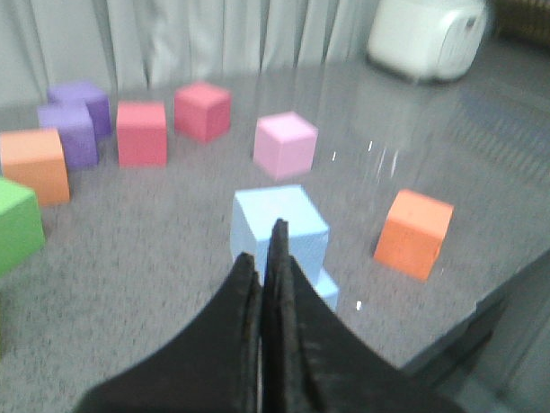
Question: In this picture, how far from the camera is the point at column 462, row 70? Give it in centimeters. No need to be exact. Answer in a sentence.
Answer: As far as I can tell, the point at column 462, row 70 is 102 cm from the camera.

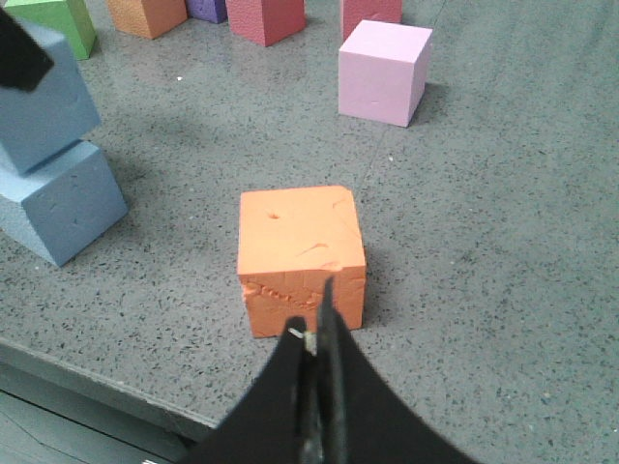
Question: In this picture, how far from the camera is the point at column 446, row 140? Give it in centimeters. No need to be exact. Answer in a sentence.
Answer: As far as I can tell, the point at column 446, row 140 is 39 cm from the camera.

